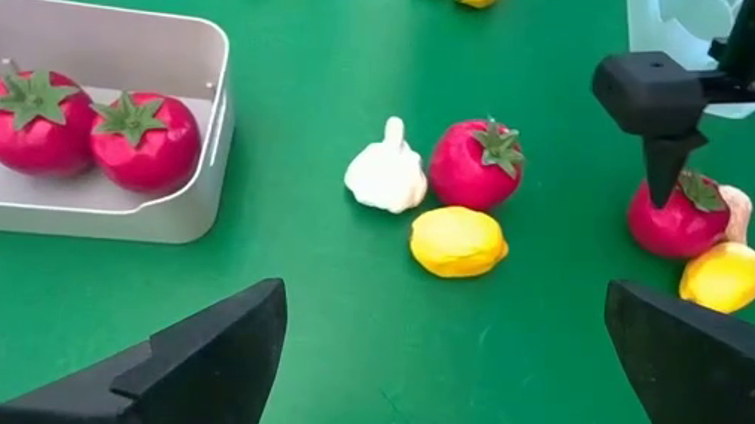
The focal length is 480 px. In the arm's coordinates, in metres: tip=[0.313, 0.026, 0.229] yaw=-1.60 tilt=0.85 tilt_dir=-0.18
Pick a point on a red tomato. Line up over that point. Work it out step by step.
Red tomato: at (145, 136)
Spot straight below the gripper: (364, 420)
Gap right in the image ≈ -0.151 m
Gap up in the image ≈ 0.156 m
Image right, in the arm's axes = (cos(yaw), sin(yaw)) = (cos(-1.60), sin(-1.60)) = (-0.029, -1.000)
Image up, in the arm's axes = (-sin(yaw), cos(yaw)) = (1.000, -0.029)
Move = gap right × image right + gap up × image up = -0.151 × (-0.029, -1.000) + 0.156 × (1.000, -0.029) = (0.160, 0.146) m
Goal = tip + move = (0.313, 0.026) + (0.160, 0.146) = (0.473, 0.172) m
Distance to move = √(0.160² + 0.146²) = 0.217 m
Already lined up (within 0.02 m)? 0.217 ≥ 0.02, so no
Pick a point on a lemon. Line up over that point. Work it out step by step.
Lemon: at (456, 243)
Spot straight below the gripper: (364, 420)
Gap right in the image ≈ 0.054 m
Gap up in the image ≈ 0.110 m
Image right, in the arm's axes = (cos(yaw), sin(yaw)) = (cos(-1.60), sin(-1.60)) = (-0.029, -1.000)
Image up, in the arm's axes = (-sin(yaw), cos(yaw)) = (1.000, -0.029)
Move = gap right × image right + gap up × image up = 0.054 × (-0.029, -1.000) + 0.110 × (1.000, -0.029) = (0.108, -0.057) m
Goal = tip + move = (0.313, 0.026) + (0.108, -0.057) = (0.421, -0.031) m
Distance to move = √(0.108² + (-0.057)²) = 0.122 m
Already lined up (within 0.02 m)? 0.122 ≥ 0.02, so no
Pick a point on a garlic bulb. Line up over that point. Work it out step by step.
Garlic bulb: at (387, 183)
Spot straight below the gripper: (364, 420)
Gap right in the image ≈ 0.006 m
Gap up in the image ≈ 0.155 m
Image right, in the arm's axes = (cos(yaw), sin(yaw)) = (cos(-1.60), sin(-1.60)) = (-0.029, -1.000)
Image up, in the arm's axes = (-sin(yaw), cos(yaw)) = (1.000, -0.029)
Move = gap right × image right + gap up × image up = 0.006 × (-0.029, -1.000) + 0.155 × (1.000, -0.029) = (0.155, -0.010) m
Goal = tip + move = (0.313, 0.026) + (0.155, -0.010) = (0.468, 0.016) m
Distance to move = √(0.155² + (-0.010)²) = 0.155 m
Already lined up (within 0.02 m)? 0.155 ≥ 0.02, so no
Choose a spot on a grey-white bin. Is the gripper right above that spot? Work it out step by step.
Grey-white bin: at (122, 49)
Spot straight below the gripper: (364, 420)
Gap right in the image ≈ -0.189 m
Gap up in the image ≈ 0.237 m
Image right, in the arm's axes = (cos(yaw), sin(yaw)) = (cos(-1.60), sin(-1.60)) = (-0.029, -1.000)
Image up, in the arm's axes = (-sin(yaw), cos(yaw)) = (1.000, -0.029)
Move = gap right × image right + gap up × image up = -0.189 × (-0.029, -1.000) + 0.237 × (1.000, -0.029) = (0.242, 0.182) m
Goal = tip + move = (0.313, 0.026) + (0.242, 0.182) = (0.555, 0.208) m
Distance to move = √(0.242² + 0.182²) = 0.303 m
Lined up (within 0.02 m)? 0.303 ≥ 0.02, so no
